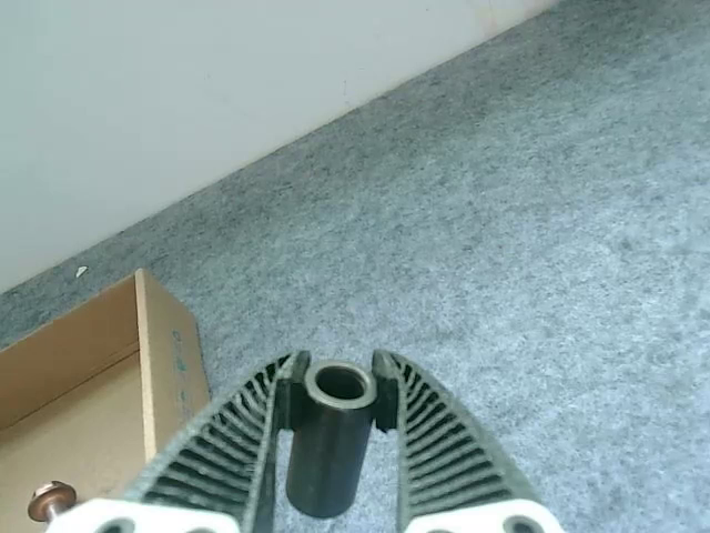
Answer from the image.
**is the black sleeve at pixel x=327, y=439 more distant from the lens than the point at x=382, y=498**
no

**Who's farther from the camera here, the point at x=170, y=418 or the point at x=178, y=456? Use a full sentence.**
Out of the point at x=170, y=418 and the point at x=178, y=456, the one further from the camera is the point at x=170, y=418.

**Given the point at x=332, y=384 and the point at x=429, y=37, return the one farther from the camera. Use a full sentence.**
Out of the point at x=332, y=384 and the point at x=429, y=37, the one further from the camera is the point at x=429, y=37.

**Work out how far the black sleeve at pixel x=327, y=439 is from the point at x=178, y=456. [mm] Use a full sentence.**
The vector from the black sleeve at pixel x=327, y=439 to the point at x=178, y=456 has a length of 38 millimeters.

